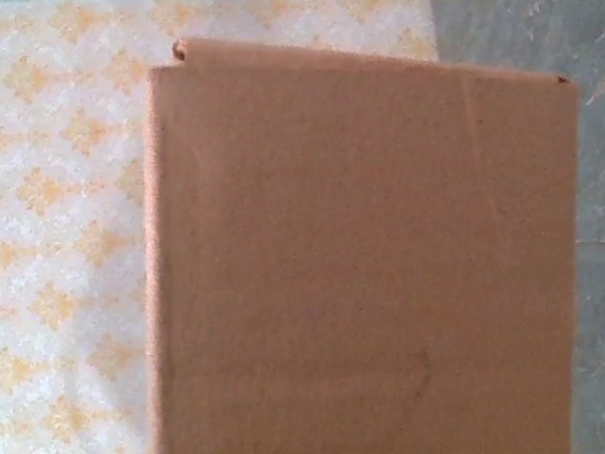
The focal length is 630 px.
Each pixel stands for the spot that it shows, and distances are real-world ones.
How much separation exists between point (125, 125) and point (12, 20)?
189mm

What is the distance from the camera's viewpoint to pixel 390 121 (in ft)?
0.20

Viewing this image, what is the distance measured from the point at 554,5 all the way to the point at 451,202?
19.36 inches

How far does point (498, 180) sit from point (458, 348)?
1.7 centimetres

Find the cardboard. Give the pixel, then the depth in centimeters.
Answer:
[358,364], 6.0 centimeters

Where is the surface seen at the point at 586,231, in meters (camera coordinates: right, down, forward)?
(0.221, 0.003, 0.469)

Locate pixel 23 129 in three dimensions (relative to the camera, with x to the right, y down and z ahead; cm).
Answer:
(-34.6, -12.1, 82.5)

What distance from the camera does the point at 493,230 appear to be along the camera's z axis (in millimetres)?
60

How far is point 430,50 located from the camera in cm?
85.0

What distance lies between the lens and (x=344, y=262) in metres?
0.06

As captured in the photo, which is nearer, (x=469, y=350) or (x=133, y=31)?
(x=469, y=350)

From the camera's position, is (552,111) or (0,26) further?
(0,26)

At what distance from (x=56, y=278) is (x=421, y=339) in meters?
0.82

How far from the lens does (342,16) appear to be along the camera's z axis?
0.85 meters

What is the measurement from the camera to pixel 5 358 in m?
0.80

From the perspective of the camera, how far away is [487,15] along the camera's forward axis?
63.4 centimetres

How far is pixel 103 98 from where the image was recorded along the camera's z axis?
2.726 feet

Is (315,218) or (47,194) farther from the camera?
(47,194)
